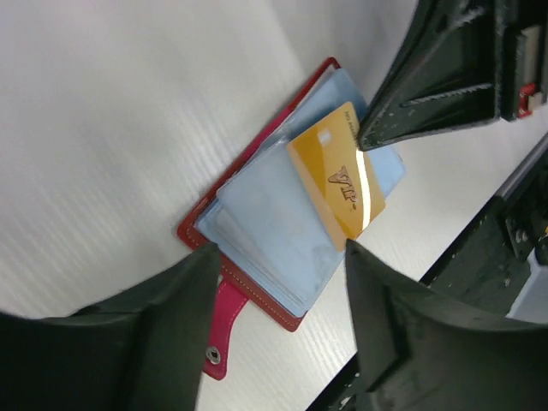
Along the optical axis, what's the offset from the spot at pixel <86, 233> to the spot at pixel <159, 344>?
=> -8.0cm
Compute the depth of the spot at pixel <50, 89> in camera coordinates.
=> 14.7cm
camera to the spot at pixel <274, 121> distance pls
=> 20.5cm
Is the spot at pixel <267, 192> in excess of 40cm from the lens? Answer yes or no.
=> No
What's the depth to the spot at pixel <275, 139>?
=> 20.0cm
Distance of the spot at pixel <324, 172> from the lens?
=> 21.1cm
